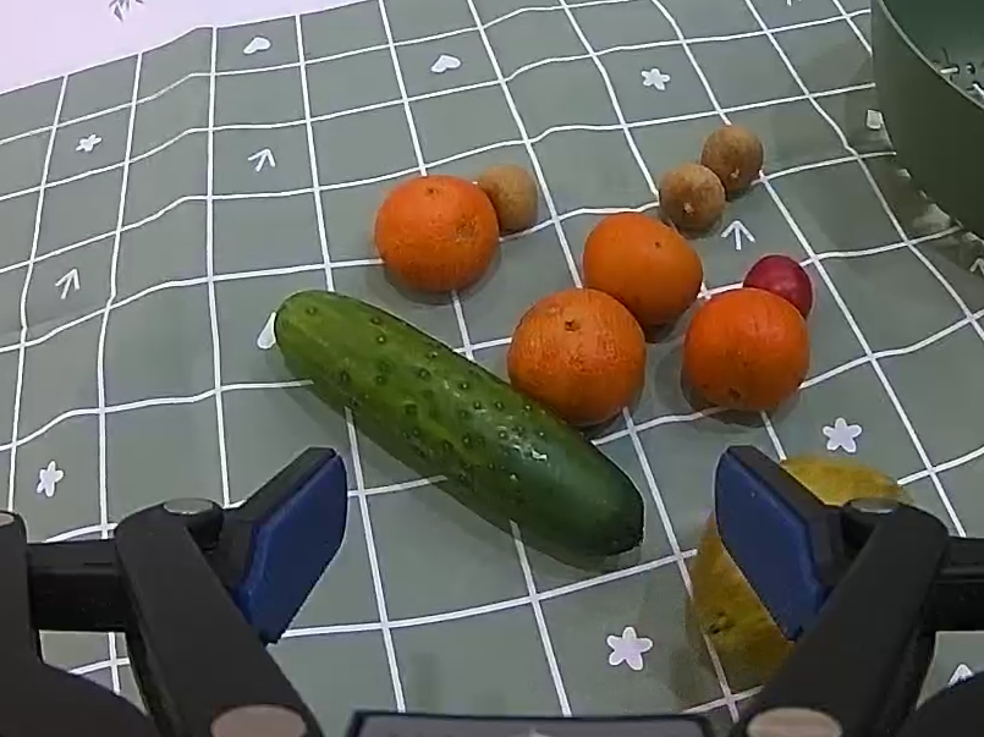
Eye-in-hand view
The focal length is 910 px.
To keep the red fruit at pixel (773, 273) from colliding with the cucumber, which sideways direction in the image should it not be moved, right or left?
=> left
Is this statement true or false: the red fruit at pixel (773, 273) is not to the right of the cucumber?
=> false
